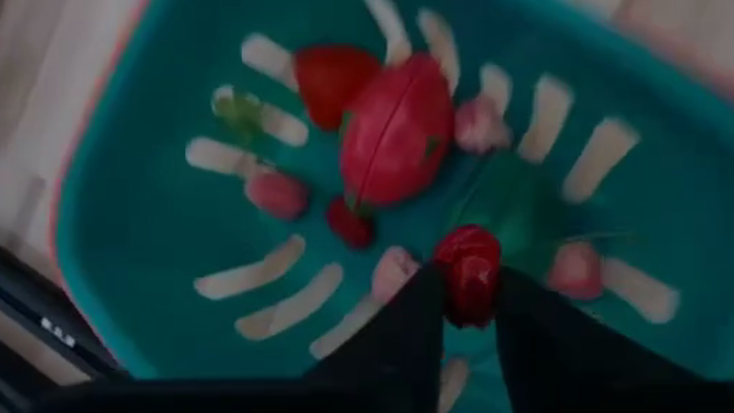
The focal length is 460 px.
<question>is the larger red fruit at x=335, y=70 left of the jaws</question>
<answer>yep</answer>
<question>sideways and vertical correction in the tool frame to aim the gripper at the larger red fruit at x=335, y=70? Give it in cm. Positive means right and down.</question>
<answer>[-5.2, -4.4]</answer>
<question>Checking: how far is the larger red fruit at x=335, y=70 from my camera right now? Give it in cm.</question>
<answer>21.1</answer>
